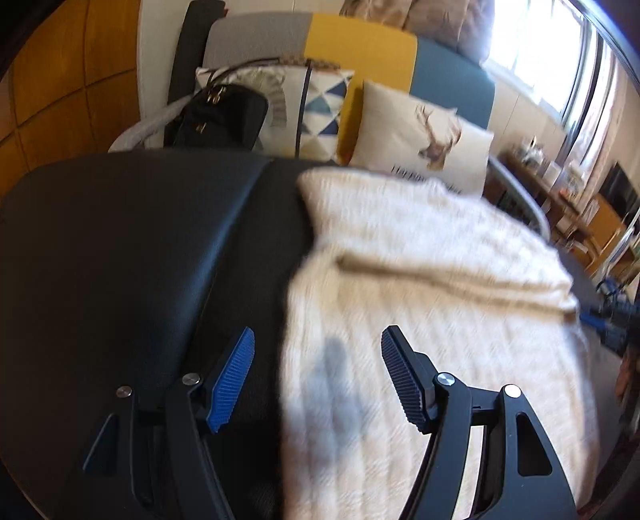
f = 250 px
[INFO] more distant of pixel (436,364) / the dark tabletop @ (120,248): the dark tabletop @ (120,248)
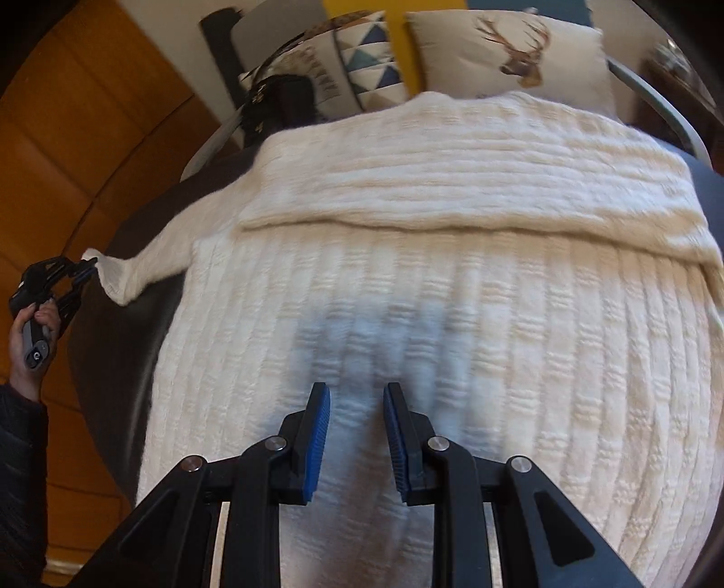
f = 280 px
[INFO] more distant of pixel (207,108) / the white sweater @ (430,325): pixel (207,108)
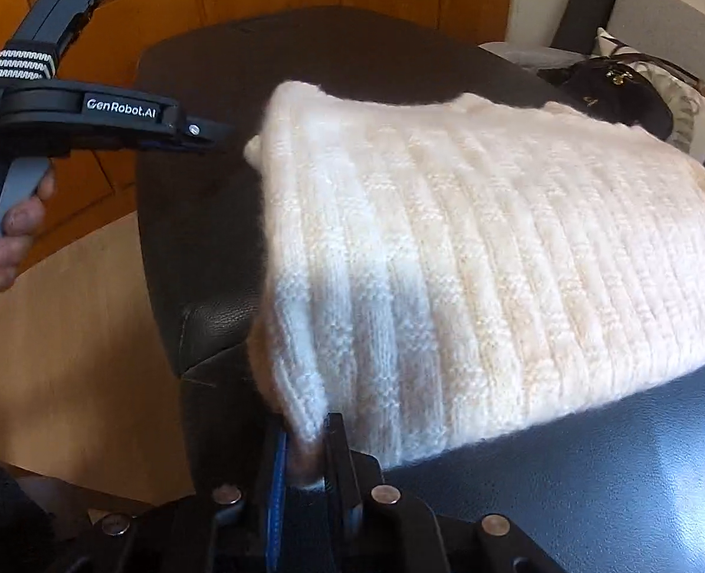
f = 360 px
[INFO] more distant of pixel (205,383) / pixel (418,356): pixel (205,383)
